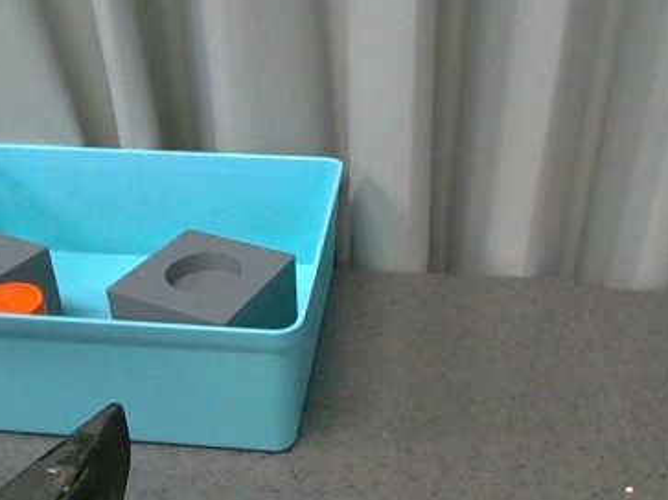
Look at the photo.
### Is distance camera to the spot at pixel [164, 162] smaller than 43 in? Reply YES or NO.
YES

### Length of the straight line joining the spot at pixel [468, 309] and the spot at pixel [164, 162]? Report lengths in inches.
around 11.0 in

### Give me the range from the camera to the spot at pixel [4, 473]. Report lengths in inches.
around 17.5 in

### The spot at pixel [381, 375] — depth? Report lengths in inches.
around 20.5 in

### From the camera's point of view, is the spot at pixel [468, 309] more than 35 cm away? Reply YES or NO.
YES

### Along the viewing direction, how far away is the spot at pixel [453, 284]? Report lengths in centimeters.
around 62.5 cm

